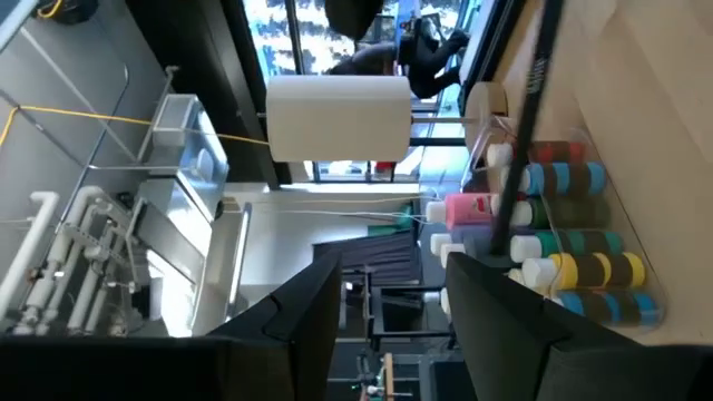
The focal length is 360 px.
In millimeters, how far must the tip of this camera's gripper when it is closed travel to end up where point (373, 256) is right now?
5272

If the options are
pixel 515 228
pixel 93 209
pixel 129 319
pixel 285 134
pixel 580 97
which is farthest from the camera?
pixel 129 319

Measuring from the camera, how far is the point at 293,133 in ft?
2.017

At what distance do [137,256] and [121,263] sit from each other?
10.8cm

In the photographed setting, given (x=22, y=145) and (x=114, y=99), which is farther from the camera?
(x=114, y=99)

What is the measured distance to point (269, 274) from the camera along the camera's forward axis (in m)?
4.560

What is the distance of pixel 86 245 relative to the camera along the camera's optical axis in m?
2.321

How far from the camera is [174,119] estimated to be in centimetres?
306.2

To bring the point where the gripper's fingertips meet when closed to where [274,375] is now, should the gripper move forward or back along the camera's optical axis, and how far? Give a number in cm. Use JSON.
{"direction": "back", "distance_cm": 6.0}

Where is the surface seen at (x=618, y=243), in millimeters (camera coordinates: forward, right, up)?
(350, 254, -38)

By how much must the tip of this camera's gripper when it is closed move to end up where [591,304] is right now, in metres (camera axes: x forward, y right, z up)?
(0.205, 0.193, -0.070)

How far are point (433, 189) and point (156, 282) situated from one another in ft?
10.261

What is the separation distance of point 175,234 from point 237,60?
5.888 ft

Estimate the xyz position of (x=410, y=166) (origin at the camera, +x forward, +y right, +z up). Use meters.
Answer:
(5.049, 0.708, 0.525)

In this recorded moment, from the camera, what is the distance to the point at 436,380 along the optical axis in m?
2.720

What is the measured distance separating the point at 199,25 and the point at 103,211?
1.860m

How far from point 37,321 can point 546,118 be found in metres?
2.750

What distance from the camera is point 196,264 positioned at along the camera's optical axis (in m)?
3.492

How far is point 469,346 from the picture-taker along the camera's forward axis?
3.43 inches

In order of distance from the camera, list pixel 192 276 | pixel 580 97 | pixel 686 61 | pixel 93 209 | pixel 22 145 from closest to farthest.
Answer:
pixel 686 61, pixel 580 97, pixel 22 145, pixel 93 209, pixel 192 276

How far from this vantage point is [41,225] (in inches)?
81.20

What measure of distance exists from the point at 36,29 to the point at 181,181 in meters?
1.339

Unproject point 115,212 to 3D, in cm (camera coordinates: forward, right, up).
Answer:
(250.8, -171.5, -5.7)

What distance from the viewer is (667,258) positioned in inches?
11.92

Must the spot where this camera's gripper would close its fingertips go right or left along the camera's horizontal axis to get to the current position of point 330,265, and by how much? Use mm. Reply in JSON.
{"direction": "left", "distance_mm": 18}

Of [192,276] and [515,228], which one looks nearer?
[515,228]

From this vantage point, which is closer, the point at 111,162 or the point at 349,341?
the point at 111,162
